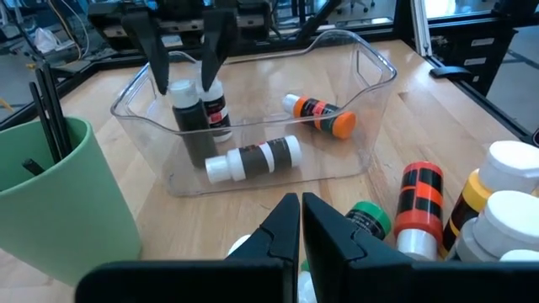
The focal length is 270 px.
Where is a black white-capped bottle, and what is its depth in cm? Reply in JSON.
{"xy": [212, 97], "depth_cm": 28.7}
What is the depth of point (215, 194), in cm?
28.1
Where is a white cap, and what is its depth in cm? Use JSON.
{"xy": [416, 241], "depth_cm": 18.2}
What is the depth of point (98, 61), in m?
0.651
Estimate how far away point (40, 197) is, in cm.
14.2
